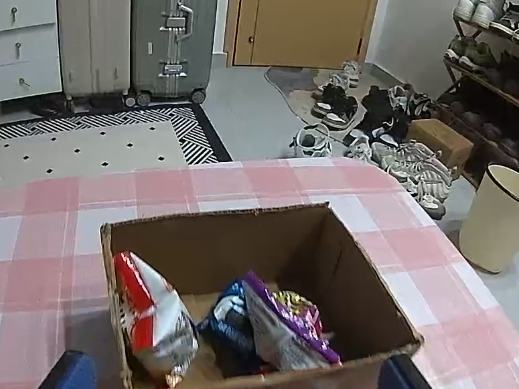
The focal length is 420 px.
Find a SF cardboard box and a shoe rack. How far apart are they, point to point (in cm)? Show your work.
SF cardboard box: at (298, 249), depth ≈ 37.0 cm
Shoe rack: at (461, 70), depth ≈ 158.0 cm
Offset in the image plane ≈ 126.9 cm
Depth offset = 158.0 - 37.0 = 121.0 cm
Total distance = sqrt(offset in the image plane^2 + depth offset^2) = sqrt(126.9^2 + 121.0^2) = 175.3 cm
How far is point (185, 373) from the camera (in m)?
0.318
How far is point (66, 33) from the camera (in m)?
1.399
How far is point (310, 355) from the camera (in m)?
0.295
